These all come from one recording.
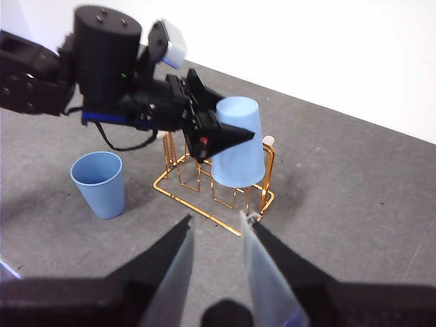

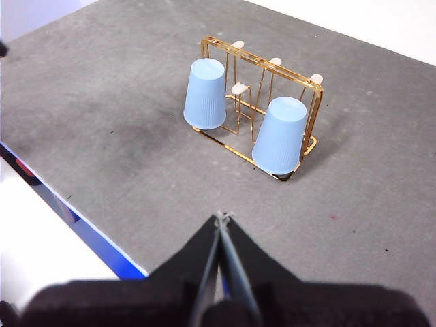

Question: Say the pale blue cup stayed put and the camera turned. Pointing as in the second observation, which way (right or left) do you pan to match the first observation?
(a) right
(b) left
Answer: (a)

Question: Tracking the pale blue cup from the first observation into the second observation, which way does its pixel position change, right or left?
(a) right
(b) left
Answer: (a)

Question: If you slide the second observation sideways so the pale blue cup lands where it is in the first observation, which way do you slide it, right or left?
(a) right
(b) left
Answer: (b)

